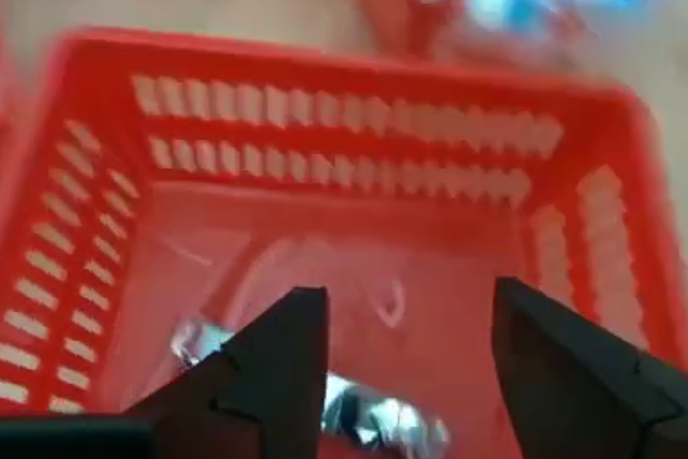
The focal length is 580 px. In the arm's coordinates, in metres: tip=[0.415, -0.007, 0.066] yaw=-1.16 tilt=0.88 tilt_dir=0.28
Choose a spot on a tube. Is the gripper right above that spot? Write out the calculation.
Tube: at (377, 416)
Going straight down, the gripper lands at: (354, 378)
Offset right in the image ≈ 0.006 m
Offset up in the image ≈ -0.010 m
Image right, in the arm's axes = (cos(yaw), sin(yaw)) = (cos(-1.16), sin(-1.16)) = (0.399, -0.917)
Image up, in the arm's axes = (-sin(yaw), cos(yaw)) = (0.917, 0.399)
Move = offset right · image right + offset up · image up = 0.006 · (0.399, -0.917) + (-0.010) · (0.917, 0.399) = (-0.007, -0.009) m
Goal = tip + move = (0.415, -0.007) + (-0.007, -0.009) = (0.408, -0.016) m
Distance to move = √((-0.007)² + (-0.009)²) = 0.011 m
Lined up (within 0.02 m)? 0.011 < 0.02, so yes
